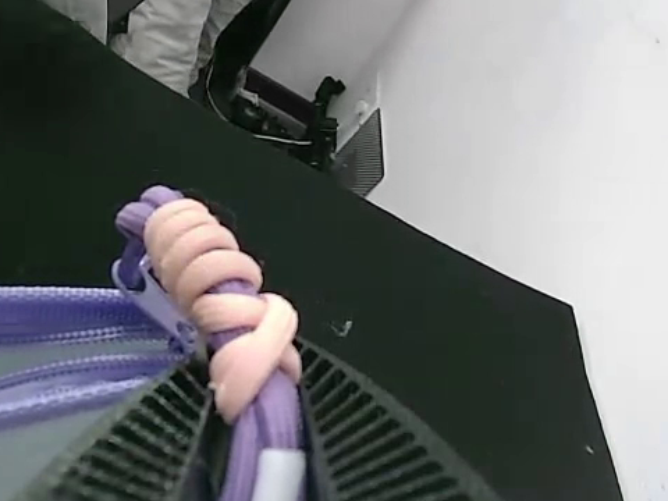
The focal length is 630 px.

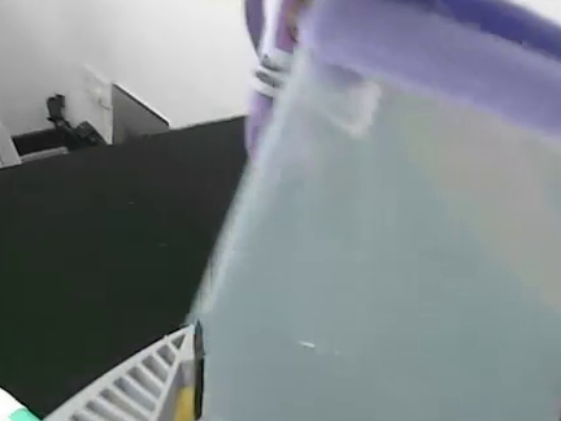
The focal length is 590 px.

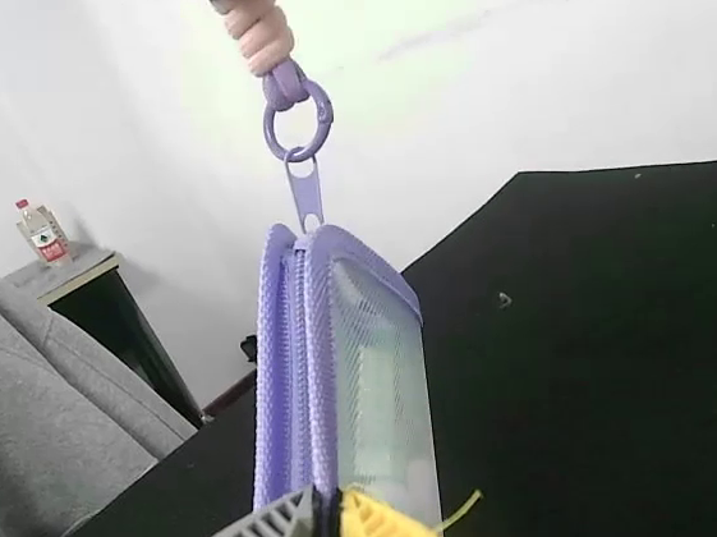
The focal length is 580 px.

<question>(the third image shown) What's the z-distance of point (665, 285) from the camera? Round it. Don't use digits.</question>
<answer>Thirty-eight centimetres</answer>
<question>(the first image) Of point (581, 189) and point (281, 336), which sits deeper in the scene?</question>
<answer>Point (581, 189)</answer>
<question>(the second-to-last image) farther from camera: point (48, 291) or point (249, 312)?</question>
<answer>Point (48, 291)</answer>
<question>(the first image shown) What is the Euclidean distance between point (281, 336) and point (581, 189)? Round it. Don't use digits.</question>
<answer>Eighty-six centimetres</answer>
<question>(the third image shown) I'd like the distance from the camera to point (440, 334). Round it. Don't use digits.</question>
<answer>Forty-two centimetres</answer>
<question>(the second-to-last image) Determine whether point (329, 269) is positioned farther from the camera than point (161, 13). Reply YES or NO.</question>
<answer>NO</answer>
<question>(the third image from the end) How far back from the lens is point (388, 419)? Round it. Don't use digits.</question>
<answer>Ten centimetres</answer>
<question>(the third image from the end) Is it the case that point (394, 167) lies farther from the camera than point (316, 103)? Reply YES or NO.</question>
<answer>NO</answer>
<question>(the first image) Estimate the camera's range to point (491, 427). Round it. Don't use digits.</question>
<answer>Fifty-three centimetres</answer>
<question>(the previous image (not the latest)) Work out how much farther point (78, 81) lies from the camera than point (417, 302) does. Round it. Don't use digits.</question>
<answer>One hundred seventy-four centimetres</answer>
